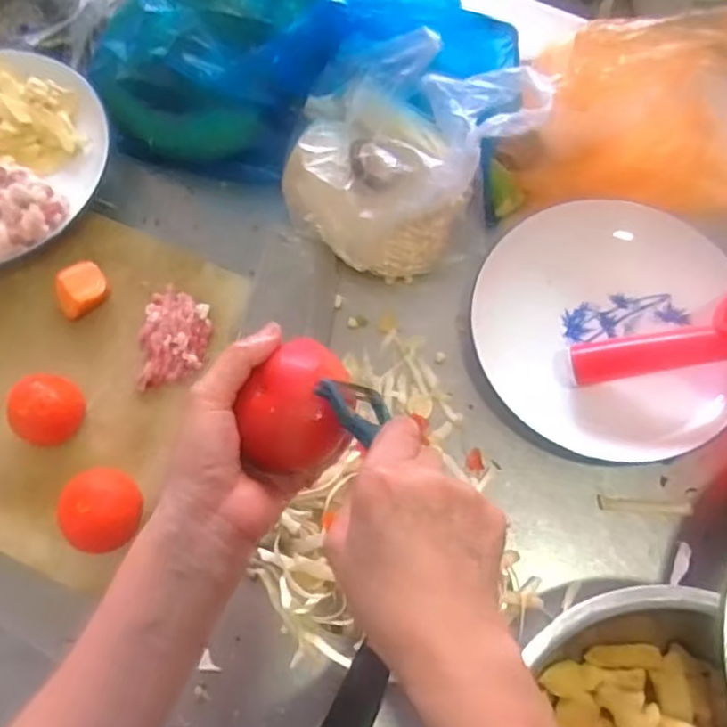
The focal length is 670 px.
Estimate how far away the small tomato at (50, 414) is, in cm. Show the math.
Edge pixels: (6, 409), (85, 409)
Physical span ≈ 6.6 cm
Span in the image = 85 − 6 = 79 px
Depth = focal length × physical span ÷ span in the image = 670 × 6.6 ÷ 79 = 56.0 cm
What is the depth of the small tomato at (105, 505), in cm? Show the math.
Edge pixels: (99, 466), (99, 554)
Physical span ≈ 6.9 cm
Span in the image = 554 − 466 = 88 px
Depth = focal length × physical span ÷ span in the image = 670 × 6.9 ÷ 88 = 52.5 cm
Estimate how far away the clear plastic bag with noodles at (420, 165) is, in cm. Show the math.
Edge pixels: (515, 66), (365, 272)
Physical span ≈ 21.7 cm
Span in the image = √((515 − 365)² + (272 − 66)²) = 255 px
Depth = focal length × physical span ÷ span in the image = 670 × 21.7 ÷ 255 = 57.0 cm
